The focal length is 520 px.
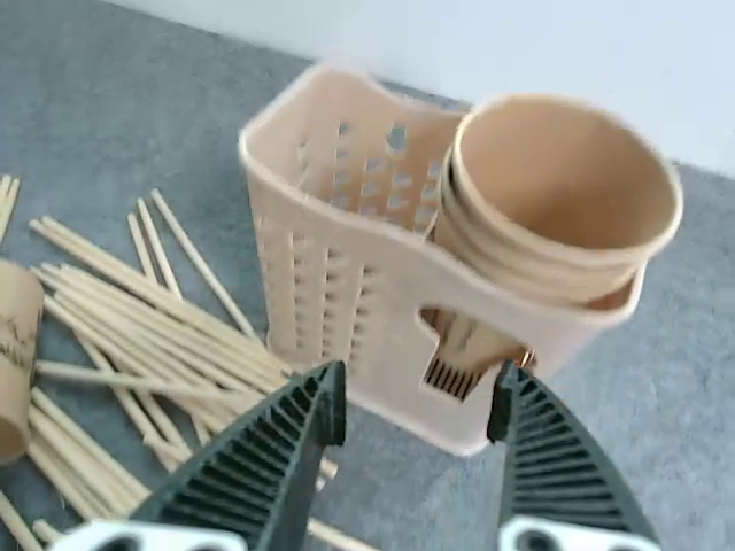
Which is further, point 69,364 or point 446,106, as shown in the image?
point 446,106

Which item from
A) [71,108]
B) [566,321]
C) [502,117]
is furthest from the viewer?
[71,108]

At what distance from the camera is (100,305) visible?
303mm

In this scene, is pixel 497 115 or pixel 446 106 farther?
pixel 446 106

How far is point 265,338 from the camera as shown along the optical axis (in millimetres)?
313

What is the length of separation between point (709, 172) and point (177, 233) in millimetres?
456

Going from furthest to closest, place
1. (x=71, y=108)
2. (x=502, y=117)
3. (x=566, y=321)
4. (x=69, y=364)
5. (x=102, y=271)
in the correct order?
(x=71, y=108) > (x=102, y=271) > (x=69, y=364) > (x=502, y=117) > (x=566, y=321)

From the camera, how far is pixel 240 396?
0.928 feet

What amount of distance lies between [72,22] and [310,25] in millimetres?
216

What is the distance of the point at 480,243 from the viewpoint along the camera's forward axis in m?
0.161

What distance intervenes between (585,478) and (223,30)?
0.520m

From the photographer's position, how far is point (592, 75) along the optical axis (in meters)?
0.438

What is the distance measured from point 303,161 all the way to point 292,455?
0.169 meters

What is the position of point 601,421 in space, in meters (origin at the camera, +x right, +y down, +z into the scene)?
(0.132, 0.087, 0.311)

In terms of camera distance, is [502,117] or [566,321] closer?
[566,321]

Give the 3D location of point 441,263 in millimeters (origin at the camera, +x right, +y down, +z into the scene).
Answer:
(20, -4, 170)

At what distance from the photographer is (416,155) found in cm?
23.4

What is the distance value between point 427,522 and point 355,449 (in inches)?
2.05

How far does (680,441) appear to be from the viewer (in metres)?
0.312

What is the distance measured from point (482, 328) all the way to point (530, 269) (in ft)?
0.137

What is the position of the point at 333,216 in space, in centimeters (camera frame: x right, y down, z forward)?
(-1.6, -2.1, 17.7)

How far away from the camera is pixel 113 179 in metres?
0.367

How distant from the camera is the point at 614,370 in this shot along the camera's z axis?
0.334 metres
